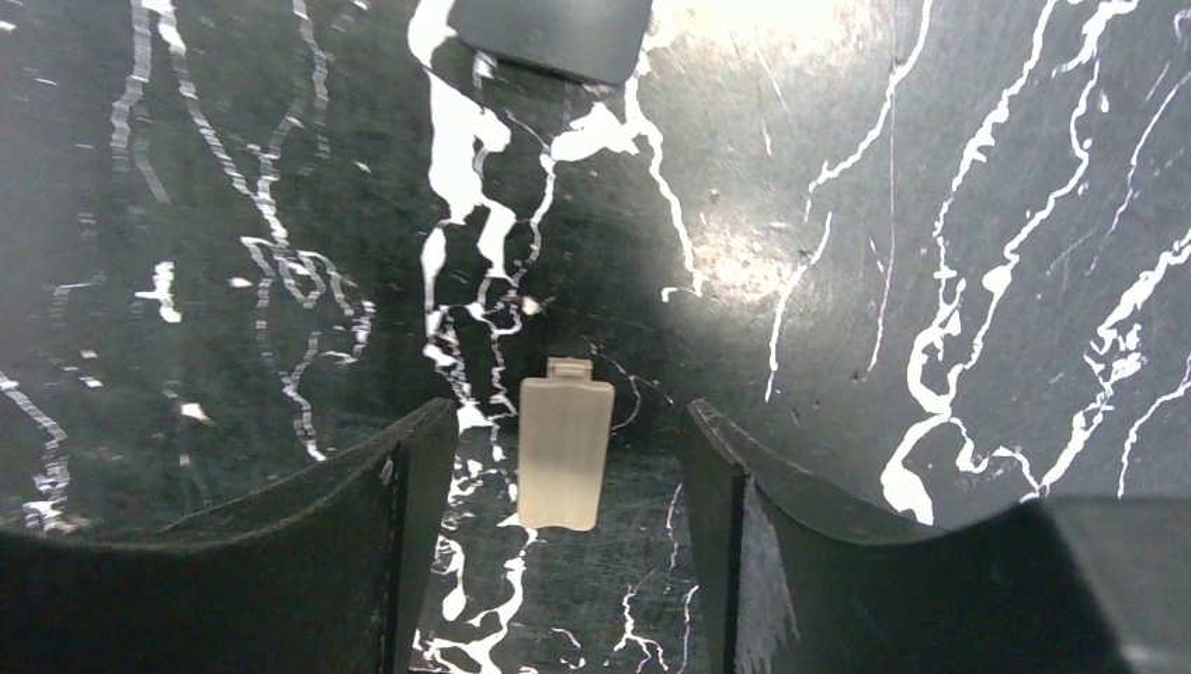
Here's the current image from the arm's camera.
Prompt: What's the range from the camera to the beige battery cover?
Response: The photo places the beige battery cover at a depth of 16.2 cm.

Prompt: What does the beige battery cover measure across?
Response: The beige battery cover is approximately 2.4 cm in width.

